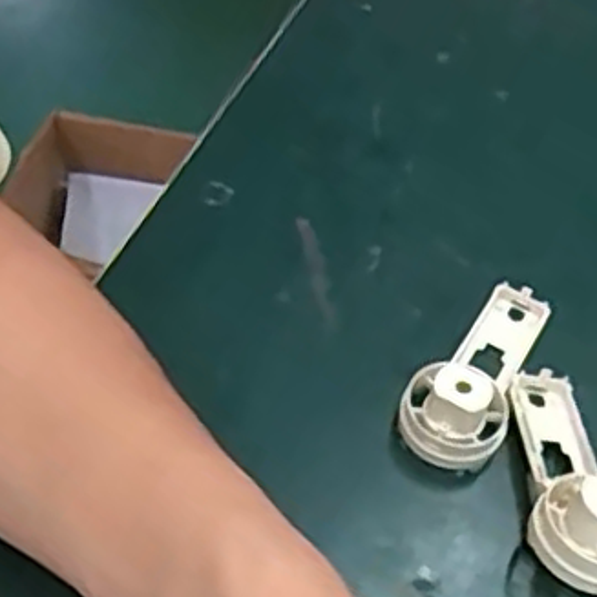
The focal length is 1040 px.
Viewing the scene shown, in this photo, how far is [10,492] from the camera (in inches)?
12.13

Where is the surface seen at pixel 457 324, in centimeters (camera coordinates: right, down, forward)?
(6.7, 1.1, 43.7)

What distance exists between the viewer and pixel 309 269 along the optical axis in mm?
448

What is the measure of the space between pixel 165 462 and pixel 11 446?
0.165 feet

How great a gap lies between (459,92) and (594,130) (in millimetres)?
73

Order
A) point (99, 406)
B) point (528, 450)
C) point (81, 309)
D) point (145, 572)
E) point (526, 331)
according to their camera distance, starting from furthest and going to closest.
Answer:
point (526, 331) > point (528, 450) > point (81, 309) > point (99, 406) > point (145, 572)

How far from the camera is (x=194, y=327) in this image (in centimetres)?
42.4

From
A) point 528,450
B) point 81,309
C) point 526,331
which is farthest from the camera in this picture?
point 526,331

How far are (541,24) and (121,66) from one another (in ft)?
5.366

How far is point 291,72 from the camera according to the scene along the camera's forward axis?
1.800 feet

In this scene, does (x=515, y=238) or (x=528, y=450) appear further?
(x=515, y=238)

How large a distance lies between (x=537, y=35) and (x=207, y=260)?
0.878 ft

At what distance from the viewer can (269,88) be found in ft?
1.773

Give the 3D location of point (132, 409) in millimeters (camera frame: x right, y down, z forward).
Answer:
(-48, 32, 301)

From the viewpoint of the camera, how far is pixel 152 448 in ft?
0.952

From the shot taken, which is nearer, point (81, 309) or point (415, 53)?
point (81, 309)

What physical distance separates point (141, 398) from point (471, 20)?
0.379 m

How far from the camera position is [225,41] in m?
2.131

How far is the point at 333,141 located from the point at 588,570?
0.255 meters

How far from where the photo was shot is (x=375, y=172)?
504 mm

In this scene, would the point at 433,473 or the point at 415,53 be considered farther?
the point at 415,53

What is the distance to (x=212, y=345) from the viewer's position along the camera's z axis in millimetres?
419

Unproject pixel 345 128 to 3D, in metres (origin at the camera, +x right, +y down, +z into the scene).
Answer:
(0.024, -0.086, 0.526)
